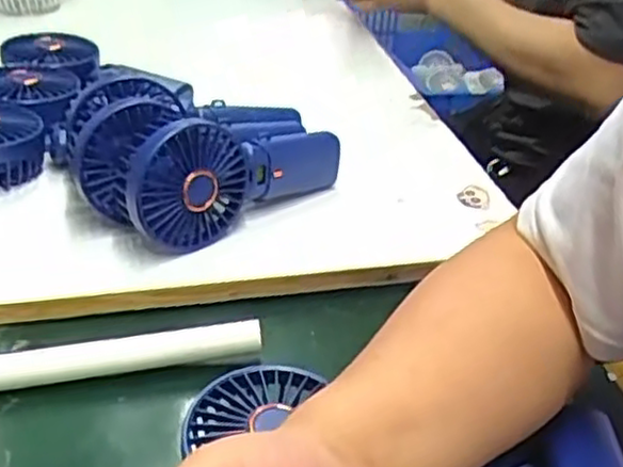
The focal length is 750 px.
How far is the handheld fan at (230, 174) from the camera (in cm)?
53.9
